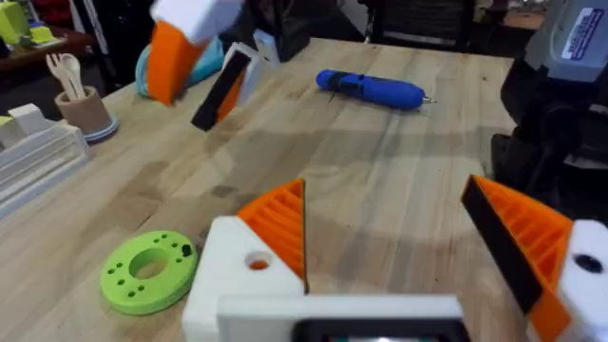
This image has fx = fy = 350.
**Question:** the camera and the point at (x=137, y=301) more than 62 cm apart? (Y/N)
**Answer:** N

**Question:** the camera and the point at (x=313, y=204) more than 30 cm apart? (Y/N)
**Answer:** Y

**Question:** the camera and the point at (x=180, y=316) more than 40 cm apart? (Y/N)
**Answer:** N

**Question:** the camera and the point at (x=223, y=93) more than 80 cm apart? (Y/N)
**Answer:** N

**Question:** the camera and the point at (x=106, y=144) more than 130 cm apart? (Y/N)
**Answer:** N

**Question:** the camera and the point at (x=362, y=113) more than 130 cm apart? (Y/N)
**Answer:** N

